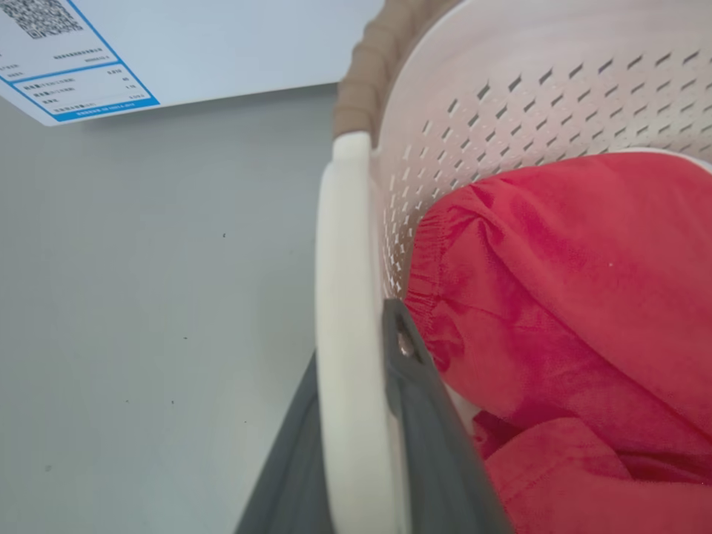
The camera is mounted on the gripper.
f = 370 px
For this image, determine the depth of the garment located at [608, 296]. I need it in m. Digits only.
0.167

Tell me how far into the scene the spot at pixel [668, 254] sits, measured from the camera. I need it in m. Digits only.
0.168

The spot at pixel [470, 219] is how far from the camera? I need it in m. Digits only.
0.184

